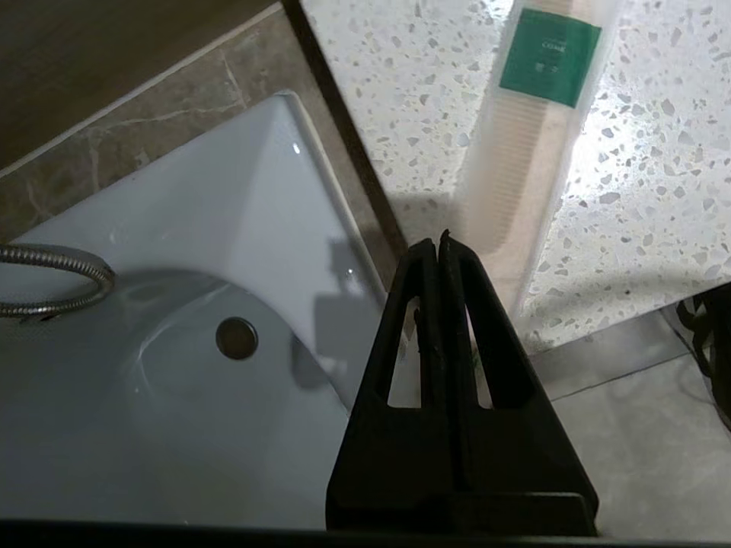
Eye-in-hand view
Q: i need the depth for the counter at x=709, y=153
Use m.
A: 0.164m
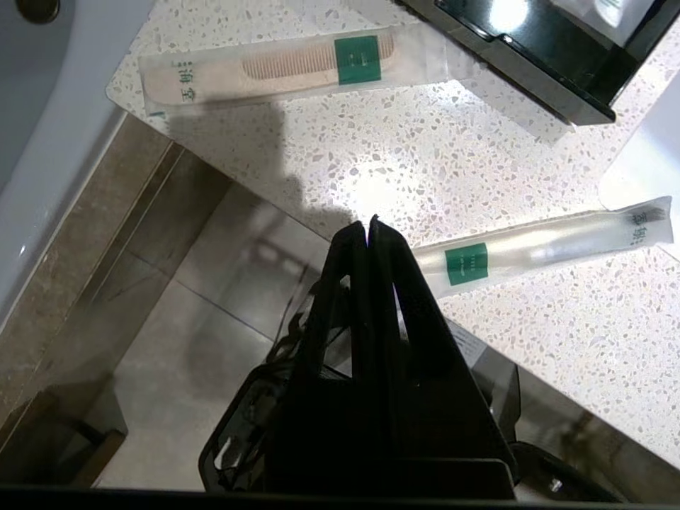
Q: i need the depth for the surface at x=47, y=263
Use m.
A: 0.560m
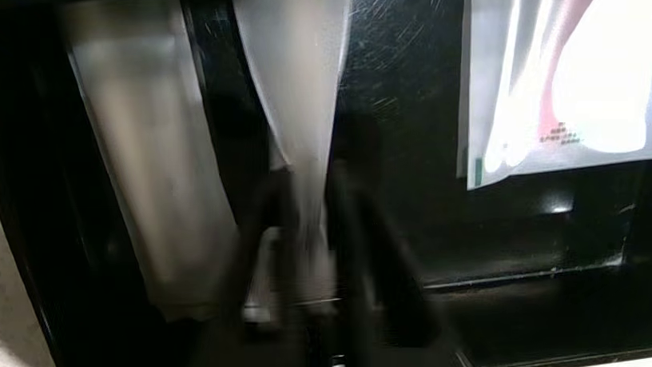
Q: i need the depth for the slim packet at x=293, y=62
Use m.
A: 0.127m
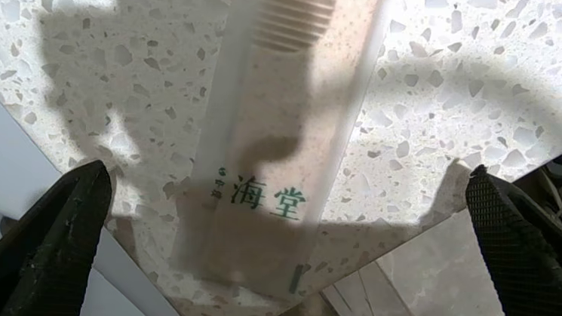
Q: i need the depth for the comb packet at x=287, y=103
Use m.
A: 0.128m
